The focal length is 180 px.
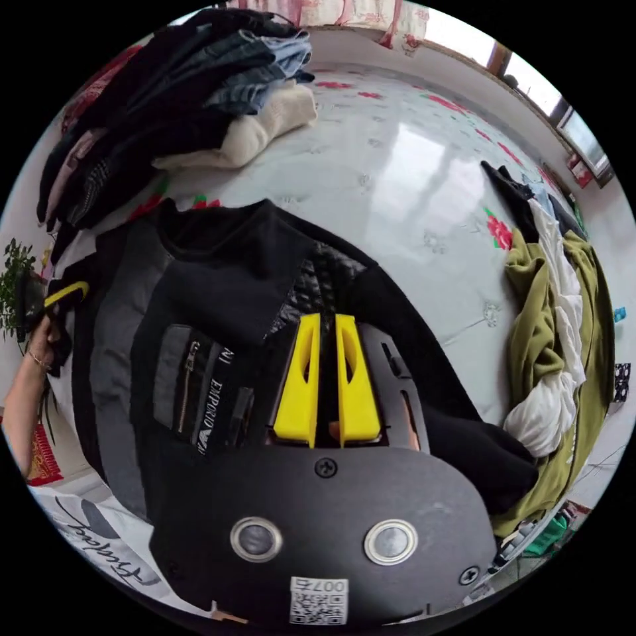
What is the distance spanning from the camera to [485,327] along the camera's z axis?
215mm

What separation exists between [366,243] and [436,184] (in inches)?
9.20

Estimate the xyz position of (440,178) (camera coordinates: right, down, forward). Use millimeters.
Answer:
(250, -297, 262)

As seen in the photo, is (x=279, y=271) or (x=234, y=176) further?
(x=234, y=176)

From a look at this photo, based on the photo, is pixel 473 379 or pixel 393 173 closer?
pixel 473 379

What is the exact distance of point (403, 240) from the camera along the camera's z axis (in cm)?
23.6

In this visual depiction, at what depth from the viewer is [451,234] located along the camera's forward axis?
0.24 m

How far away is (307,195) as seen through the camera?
0.828 feet

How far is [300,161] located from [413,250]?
0.26 metres

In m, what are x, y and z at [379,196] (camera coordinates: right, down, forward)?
(0.099, -0.205, 0.250)

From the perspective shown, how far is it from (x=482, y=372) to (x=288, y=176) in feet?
1.46

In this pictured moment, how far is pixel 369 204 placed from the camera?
0.25 m

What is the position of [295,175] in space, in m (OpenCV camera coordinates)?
(-0.041, -0.255, 0.262)

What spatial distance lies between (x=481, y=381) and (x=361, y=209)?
31.5cm

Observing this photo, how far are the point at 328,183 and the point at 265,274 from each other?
7.76 inches

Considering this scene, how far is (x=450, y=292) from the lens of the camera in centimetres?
22.3

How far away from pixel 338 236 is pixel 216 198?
236 millimetres

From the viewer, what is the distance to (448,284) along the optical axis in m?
0.23

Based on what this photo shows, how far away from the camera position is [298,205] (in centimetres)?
24.9

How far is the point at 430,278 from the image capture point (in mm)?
226
